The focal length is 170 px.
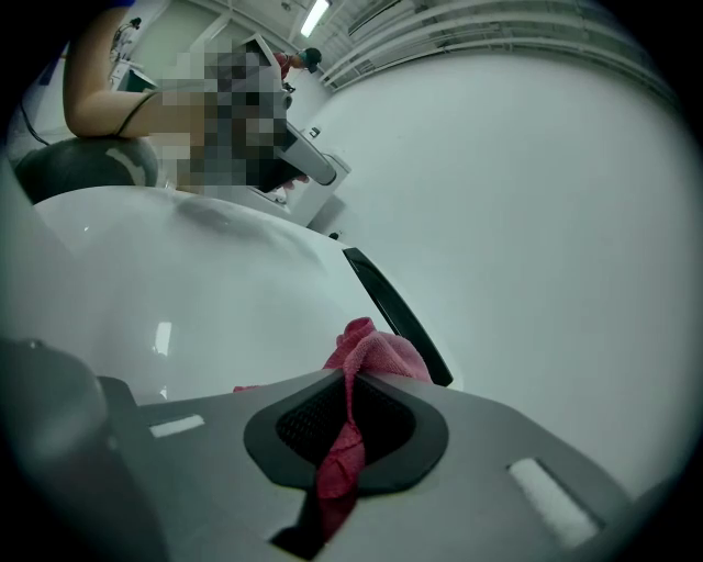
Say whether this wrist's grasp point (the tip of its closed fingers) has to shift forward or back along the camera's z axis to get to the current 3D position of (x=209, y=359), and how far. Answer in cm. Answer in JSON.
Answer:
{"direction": "back", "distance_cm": 2.6}

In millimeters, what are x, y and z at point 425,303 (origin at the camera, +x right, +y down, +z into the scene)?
(204, 58, 430)

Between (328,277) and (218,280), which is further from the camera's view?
(328,277)

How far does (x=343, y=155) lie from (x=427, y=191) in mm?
824

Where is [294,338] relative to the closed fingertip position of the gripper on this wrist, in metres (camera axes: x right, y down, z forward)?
(-0.041, -0.005, 0.026)

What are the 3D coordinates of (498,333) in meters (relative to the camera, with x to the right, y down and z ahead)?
(0.337, 0.117, 0.298)

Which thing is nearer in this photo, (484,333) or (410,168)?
(484,333)

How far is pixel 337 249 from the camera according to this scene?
332 mm

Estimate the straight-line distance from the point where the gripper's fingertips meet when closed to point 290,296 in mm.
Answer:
90

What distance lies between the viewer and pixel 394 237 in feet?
1.817

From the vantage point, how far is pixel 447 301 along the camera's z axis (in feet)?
1.292

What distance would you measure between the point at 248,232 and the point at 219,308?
0.439ft

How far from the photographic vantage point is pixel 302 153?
0.449 ft

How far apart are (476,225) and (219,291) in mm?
560

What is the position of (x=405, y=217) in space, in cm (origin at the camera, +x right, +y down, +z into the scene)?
(19.2, -22.9, 54.6)

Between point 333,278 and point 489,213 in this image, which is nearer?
point 333,278

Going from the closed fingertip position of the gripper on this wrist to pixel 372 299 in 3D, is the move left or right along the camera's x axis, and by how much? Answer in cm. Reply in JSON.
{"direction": "right", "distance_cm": 4.1}

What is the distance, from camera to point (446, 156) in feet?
1.618

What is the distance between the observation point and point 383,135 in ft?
2.554

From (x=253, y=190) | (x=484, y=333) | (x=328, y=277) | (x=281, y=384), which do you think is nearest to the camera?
(x=281, y=384)

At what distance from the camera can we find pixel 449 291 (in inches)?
15.58

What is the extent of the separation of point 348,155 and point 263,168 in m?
1.067

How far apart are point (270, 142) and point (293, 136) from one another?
0.024 meters

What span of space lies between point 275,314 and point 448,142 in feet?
2.780

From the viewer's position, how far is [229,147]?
0.377 ft

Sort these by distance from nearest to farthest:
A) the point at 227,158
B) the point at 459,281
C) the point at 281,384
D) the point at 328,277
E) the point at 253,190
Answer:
the point at 281,384, the point at 227,158, the point at 328,277, the point at 459,281, the point at 253,190

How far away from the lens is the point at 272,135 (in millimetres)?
119
